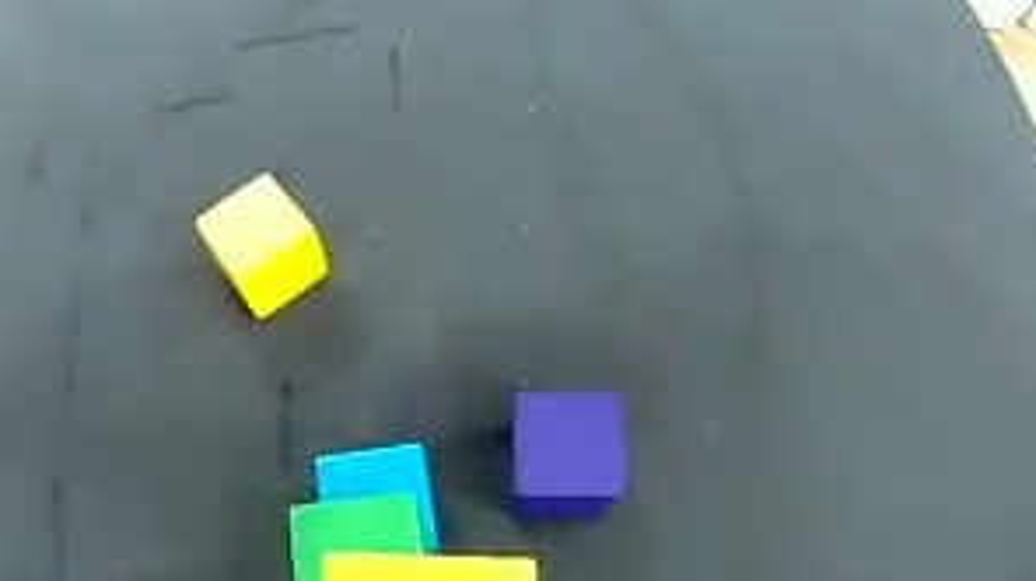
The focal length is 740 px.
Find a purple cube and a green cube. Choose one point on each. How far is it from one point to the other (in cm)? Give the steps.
Purple cube: at (572, 449), depth ≈ 20.0 cm
Green cube: at (344, 523), depth ≈ 16.7 cm
Offset in the image plane ≈ 6.1 cm
Depth offset = 20.0 − 16.7 = 3.3 cm
Distance = √(offset in the image plane² + depth offset²) = √(6.1² + 3.3²) = 6.9 cm
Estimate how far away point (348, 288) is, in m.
0.256
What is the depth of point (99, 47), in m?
0.314
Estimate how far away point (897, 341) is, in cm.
23.8
